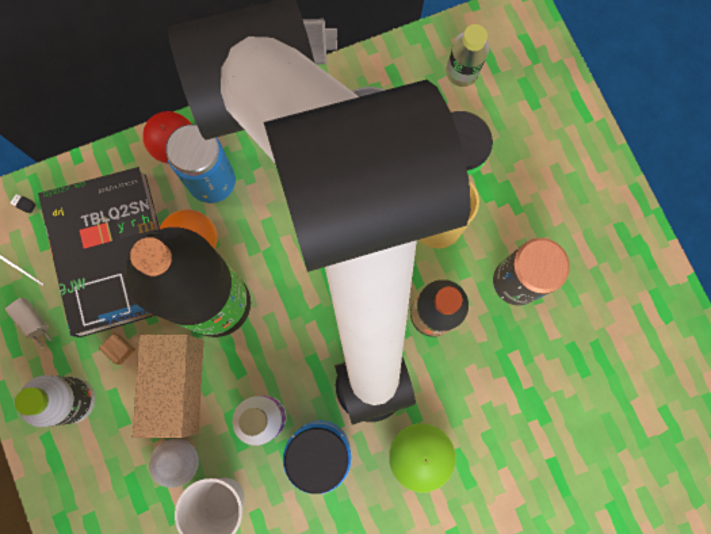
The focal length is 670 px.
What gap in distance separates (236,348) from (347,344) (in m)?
0.397

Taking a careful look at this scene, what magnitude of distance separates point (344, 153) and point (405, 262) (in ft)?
0.317

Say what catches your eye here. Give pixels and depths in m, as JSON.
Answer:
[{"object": "book", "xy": [98, 247], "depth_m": 0.856}, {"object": "bottle", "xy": [467, 56], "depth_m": 0.865}, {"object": "plug", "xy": [27, 319], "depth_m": 0.841}, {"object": "box", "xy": [168, 386], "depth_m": 0.763}]

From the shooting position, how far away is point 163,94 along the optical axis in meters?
1.445

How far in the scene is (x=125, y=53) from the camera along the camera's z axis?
1.257 metres

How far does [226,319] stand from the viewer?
77.3 centimetres

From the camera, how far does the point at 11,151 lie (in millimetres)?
1589

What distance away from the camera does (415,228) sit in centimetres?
27.8

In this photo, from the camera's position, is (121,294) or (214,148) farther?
(121,294)

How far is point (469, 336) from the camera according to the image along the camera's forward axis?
0.874 metres

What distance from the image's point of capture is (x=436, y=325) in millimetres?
777

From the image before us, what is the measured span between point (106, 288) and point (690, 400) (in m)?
0.767

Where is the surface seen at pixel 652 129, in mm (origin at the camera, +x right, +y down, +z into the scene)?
(740, -343, 1633)

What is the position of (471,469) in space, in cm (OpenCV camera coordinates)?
(14.8, 25.7, 84.3)

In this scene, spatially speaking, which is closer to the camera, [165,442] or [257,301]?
[165,442]

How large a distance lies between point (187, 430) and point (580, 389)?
496 mm

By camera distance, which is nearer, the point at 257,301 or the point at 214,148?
the point at 214,148

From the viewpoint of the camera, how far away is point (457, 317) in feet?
2.526
